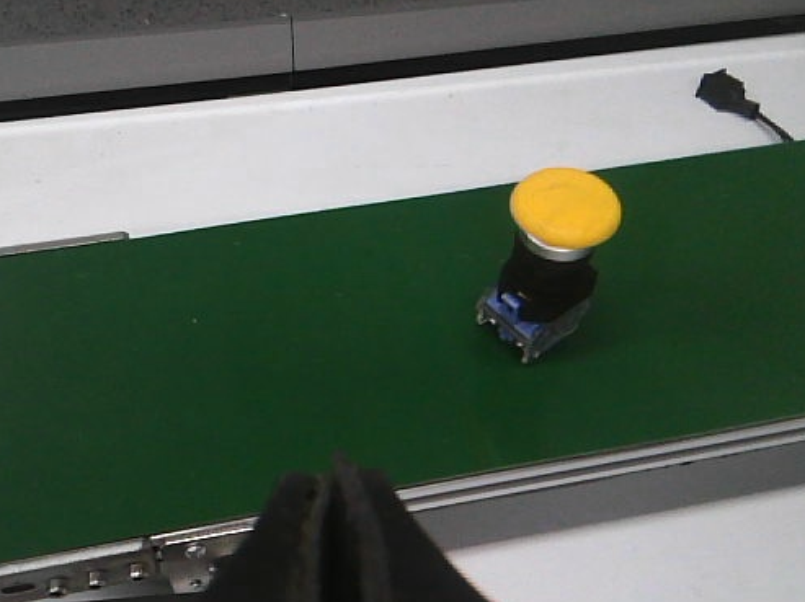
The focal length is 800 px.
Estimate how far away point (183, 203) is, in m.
0.484
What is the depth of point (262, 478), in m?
0.303
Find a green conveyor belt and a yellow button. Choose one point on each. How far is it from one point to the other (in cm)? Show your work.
Green conveyor belt: pixel (141, 380), depth ≈ 32.9 cm
Yellow button: pixel (562, 206), depth ≈ 27.6 cm
Difference in the image plane ≈ 16.9 cm
Depth difference = 32.9 − 27.6 = 5.3 cm
Straight-line distance = √(difference in the image plane² + depth difference²) = √(16.9² + 5.3²) = 17.7 cm
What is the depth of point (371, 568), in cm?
8.9
